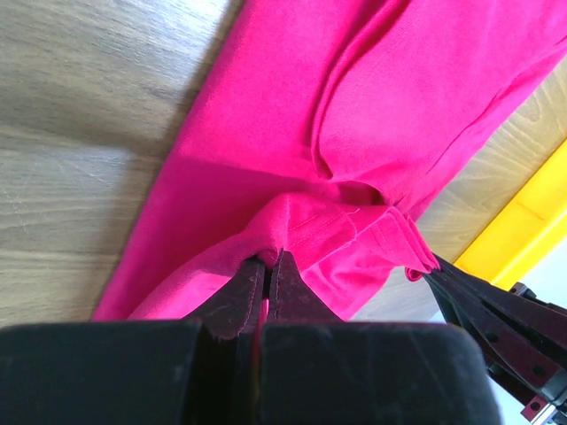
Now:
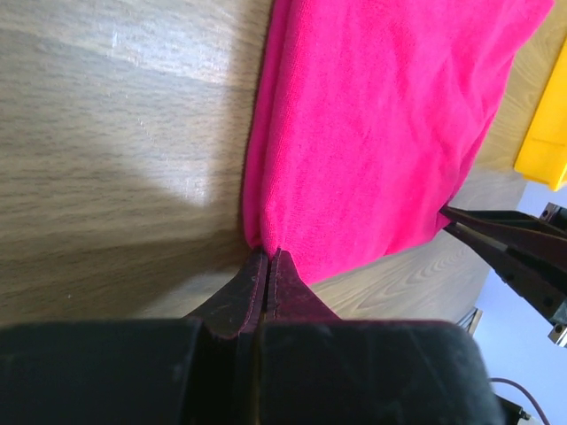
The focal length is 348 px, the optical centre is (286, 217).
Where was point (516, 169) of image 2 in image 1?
hidden
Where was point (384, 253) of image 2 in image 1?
hidden
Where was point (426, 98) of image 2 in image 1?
hidden
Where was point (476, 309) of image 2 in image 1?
hidden
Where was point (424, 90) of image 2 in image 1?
hidden
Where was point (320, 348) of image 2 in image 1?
on the gripper
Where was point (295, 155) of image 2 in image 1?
hidden
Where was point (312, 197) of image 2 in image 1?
hidden
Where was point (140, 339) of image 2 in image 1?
on the gripper
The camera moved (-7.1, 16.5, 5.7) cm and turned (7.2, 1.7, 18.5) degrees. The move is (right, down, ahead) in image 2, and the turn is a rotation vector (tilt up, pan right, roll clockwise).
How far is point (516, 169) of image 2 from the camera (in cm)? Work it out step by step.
Match in image 1: hidden, so can't triangulate
Depth by eye ~ 51.2 cm
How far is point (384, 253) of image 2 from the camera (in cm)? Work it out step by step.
Match in image 1: hidden, so can't triangulate
Depth by eye ~ 25.1 cm
